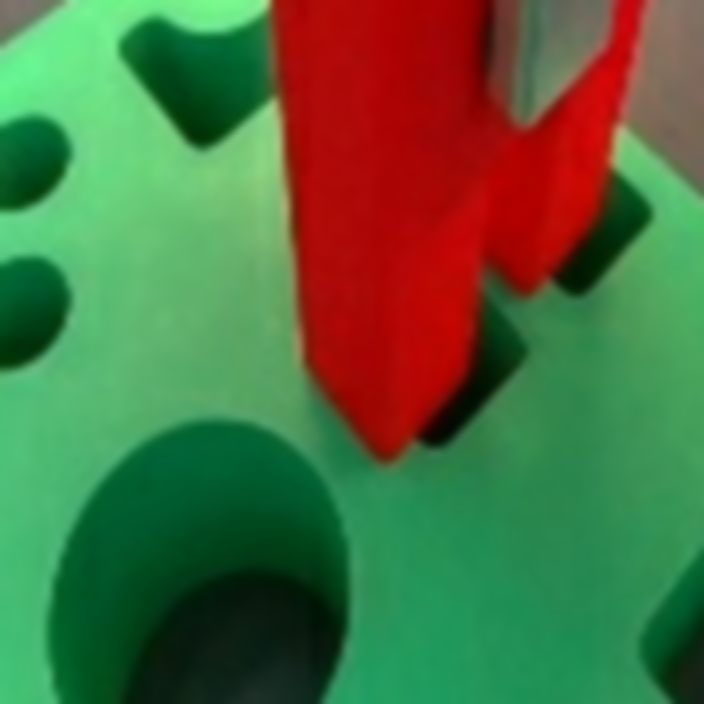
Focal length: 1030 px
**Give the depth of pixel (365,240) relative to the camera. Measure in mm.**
Maybe 150mm.

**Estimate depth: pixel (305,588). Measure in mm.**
I'd estimate 238mm.

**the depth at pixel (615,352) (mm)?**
Somewhere near 202mm.

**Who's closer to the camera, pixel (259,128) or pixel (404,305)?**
Pixel (404,305) is nearer.

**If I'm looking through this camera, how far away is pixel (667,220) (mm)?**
The camera is 215mm from pixel (667,220).

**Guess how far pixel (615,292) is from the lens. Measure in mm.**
208mm or so.

